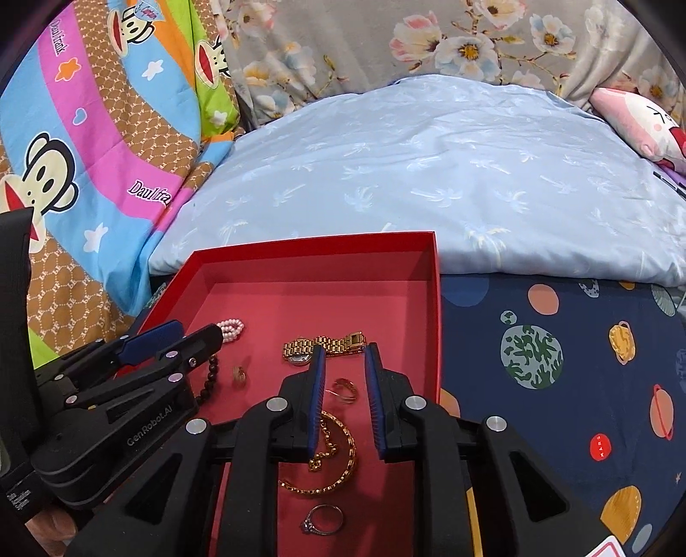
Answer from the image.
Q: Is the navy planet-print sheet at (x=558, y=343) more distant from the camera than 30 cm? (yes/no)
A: no
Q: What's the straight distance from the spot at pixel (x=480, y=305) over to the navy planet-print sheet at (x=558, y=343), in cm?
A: Looks like 7.0 cm.
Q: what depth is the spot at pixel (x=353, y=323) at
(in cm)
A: I'd estimate 20.0 cm.
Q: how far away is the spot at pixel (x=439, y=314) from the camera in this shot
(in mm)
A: I'd say 130 mm.
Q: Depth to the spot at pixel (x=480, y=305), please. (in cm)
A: Approximately 18.3 cm.
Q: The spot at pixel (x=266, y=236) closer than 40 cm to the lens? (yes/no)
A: yes
